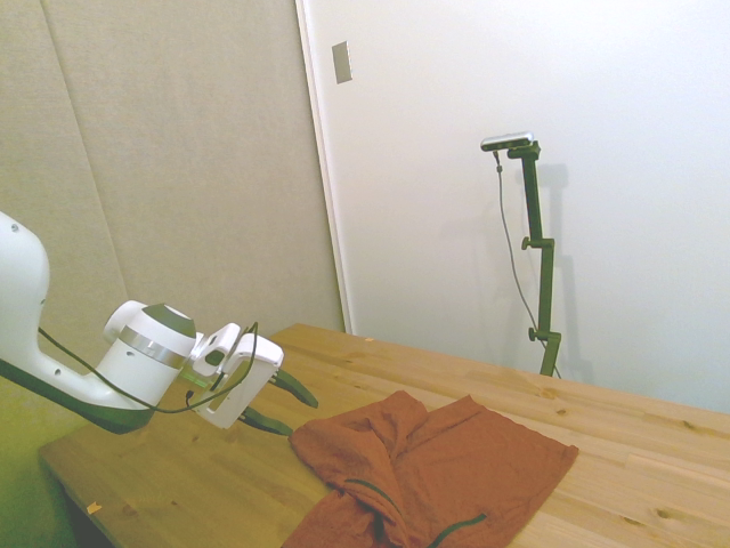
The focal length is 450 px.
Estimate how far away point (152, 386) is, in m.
0.61
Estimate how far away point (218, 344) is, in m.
0.70
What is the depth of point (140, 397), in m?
0.60
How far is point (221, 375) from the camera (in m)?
0.73
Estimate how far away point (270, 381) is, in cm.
74.5
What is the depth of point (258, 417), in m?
0.79
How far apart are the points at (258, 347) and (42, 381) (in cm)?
28.1
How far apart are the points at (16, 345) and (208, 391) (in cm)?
31.9
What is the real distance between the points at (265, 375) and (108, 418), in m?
0.23
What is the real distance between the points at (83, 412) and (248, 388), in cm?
24.2
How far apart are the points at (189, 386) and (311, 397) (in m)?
0.20
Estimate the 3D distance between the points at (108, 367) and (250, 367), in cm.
20.2
